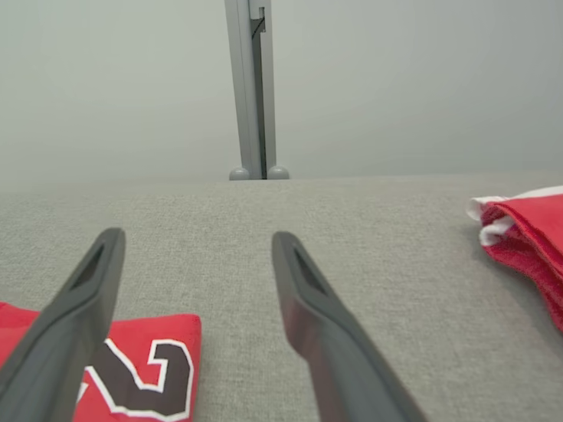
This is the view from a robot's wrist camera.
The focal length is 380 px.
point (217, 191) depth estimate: 38.2 cm.
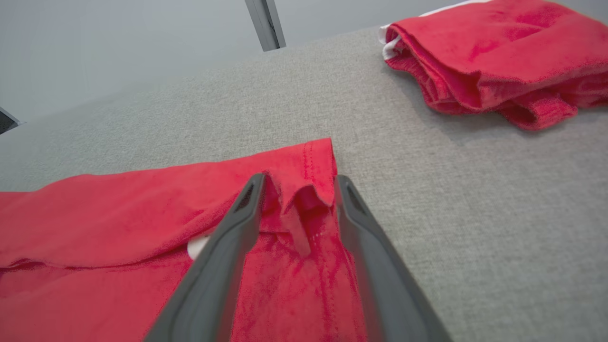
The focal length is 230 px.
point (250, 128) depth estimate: 20.2 cm.
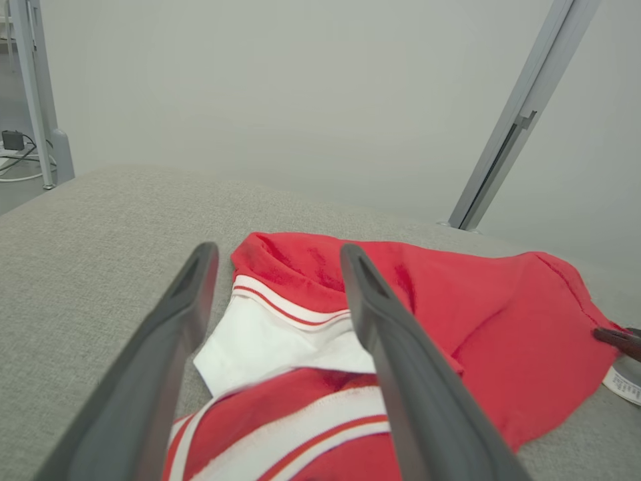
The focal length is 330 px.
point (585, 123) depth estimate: 63.7 cm.
